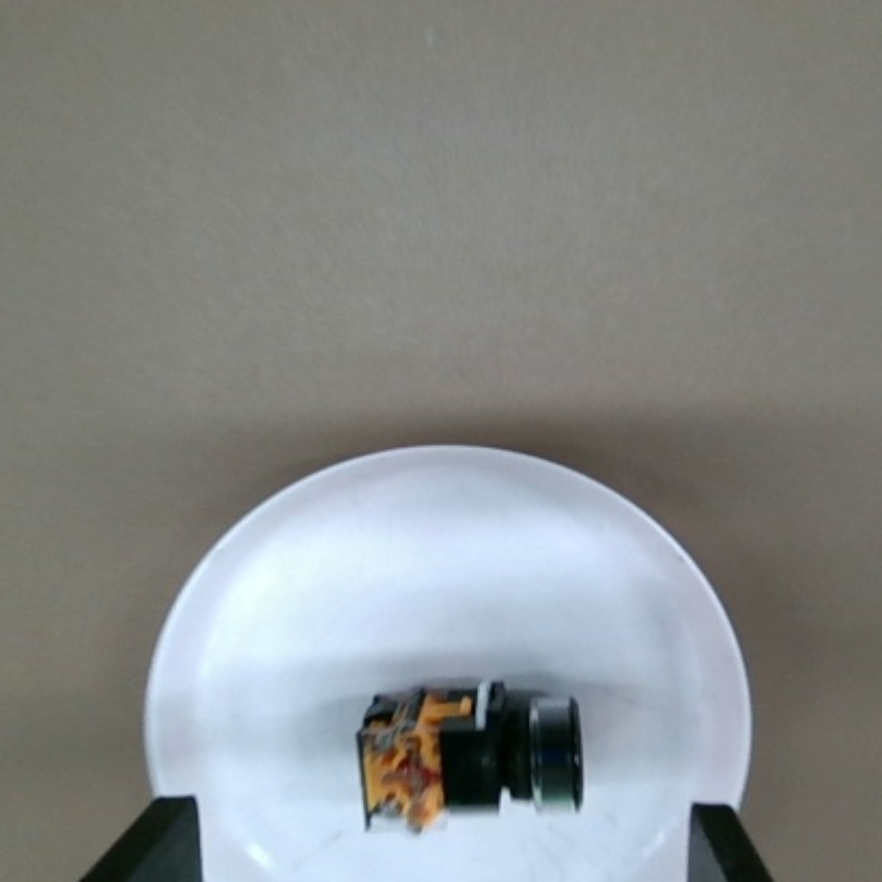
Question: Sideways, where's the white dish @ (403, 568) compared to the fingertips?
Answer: Left 2.1 centimetres.

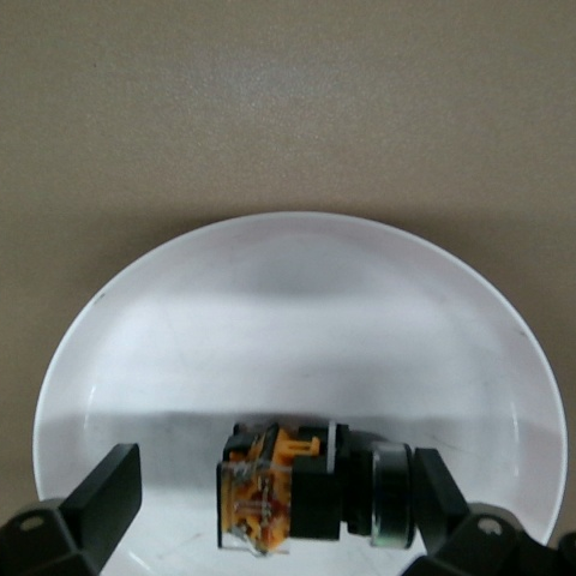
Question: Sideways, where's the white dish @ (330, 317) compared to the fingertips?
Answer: Right 1.8 centimetres.

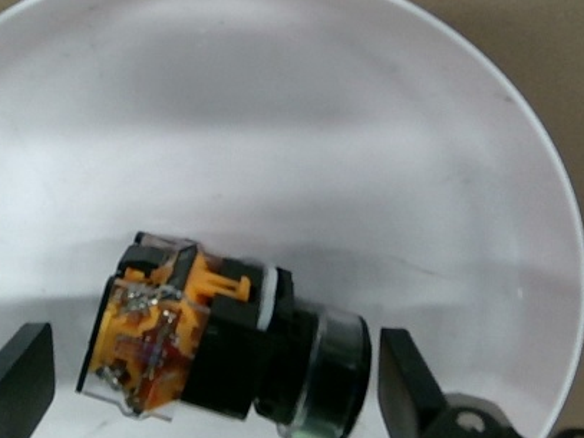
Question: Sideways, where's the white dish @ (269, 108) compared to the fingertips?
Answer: Right 1.4 centimetres.

